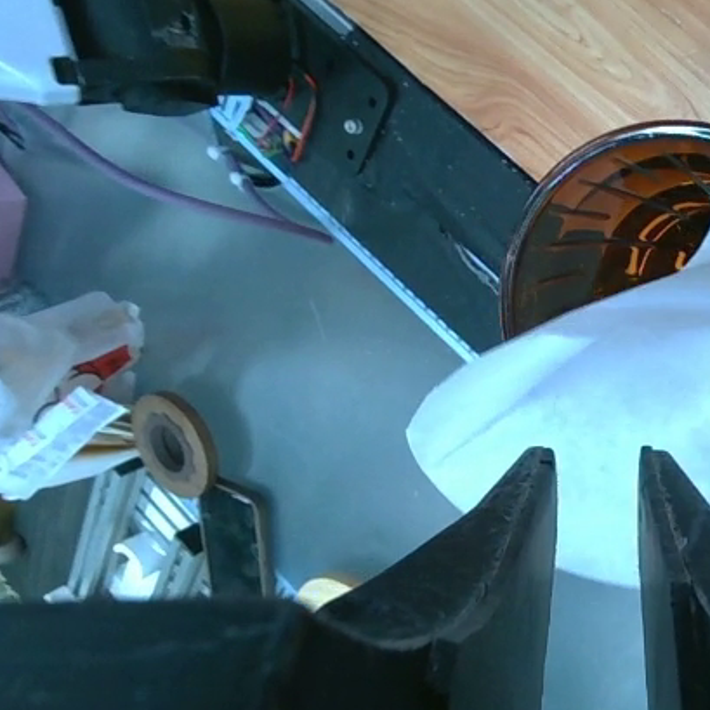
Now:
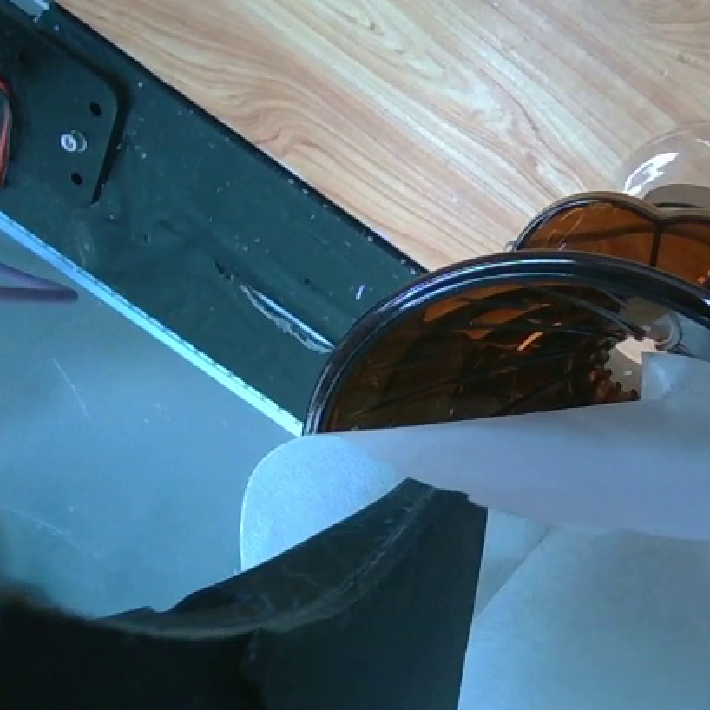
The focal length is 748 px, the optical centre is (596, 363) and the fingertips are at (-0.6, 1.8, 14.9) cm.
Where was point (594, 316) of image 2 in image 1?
[702, 197]
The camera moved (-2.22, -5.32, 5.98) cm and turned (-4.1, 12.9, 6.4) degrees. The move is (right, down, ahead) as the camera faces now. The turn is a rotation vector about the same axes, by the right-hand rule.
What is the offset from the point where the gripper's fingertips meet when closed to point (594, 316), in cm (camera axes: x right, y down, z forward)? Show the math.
Match in image 1: (702, 197)
Lens distortion: small
With the camera's turn undone = (702, 197) rotated by (4.1, -12.9, -6.4) degrees = (511, 139)
Disparity in y = 139 - 316 = -177 px
Pixels from centre = 139 - 363 = -224 px
Depth = (focal length * move down - pixels from centre * move ahead) / disparity = (748 * (-5.32) - (-224) * 5.98) / (-177) = (-3979.36 - (-1339.52)) / (-177) = -2639.84 / (-177) = 14.9 cm
Right of the camera = (x - centre x) * depth / focal length = (594 - 596) * 14.9 / 748 = 0.0 cm
Down from the camera = (y - centre y) * depth / focal length = (316 - 363) * 14.9 / 748 = -0.9 cm
Offset = (right, down, depth) - fingertips = (0.0, -0.9, 14.9) - (-0.6, 1.8, 14.9) = (0.6, -2.7, 0.0) cm
Between the fingers? no
